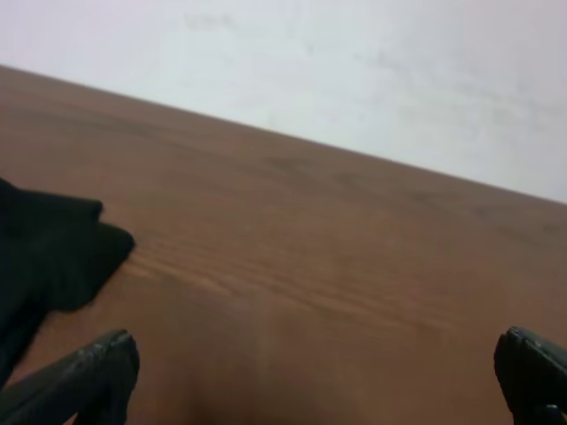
With point (357,249) as zero, what's the depth of point (19,72)?
20 cm.
Is point (514,267) nearer the camera than point (313,92), or is it the reverse?
Point (514,267).
depth from camera for point (538,63)
50 cm.
What's the distance to point (4,82) from the camera position?
57 cm.
